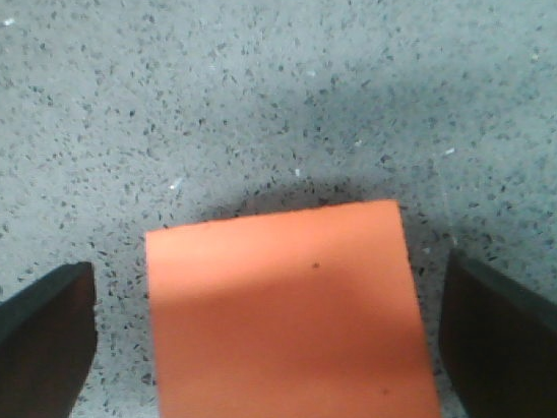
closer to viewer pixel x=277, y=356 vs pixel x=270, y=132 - Pixel x=277, y=356
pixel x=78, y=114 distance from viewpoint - 18.4 centimetres
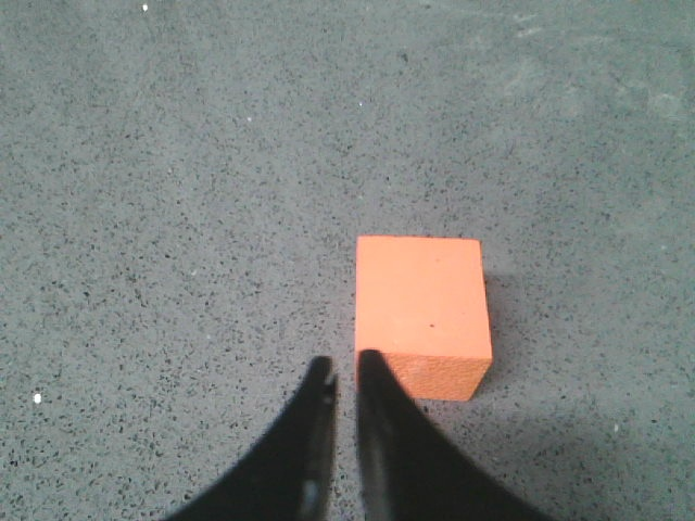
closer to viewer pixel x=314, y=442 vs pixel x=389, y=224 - Pixel x=314, y=442
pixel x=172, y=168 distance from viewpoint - 37.3 centimetres
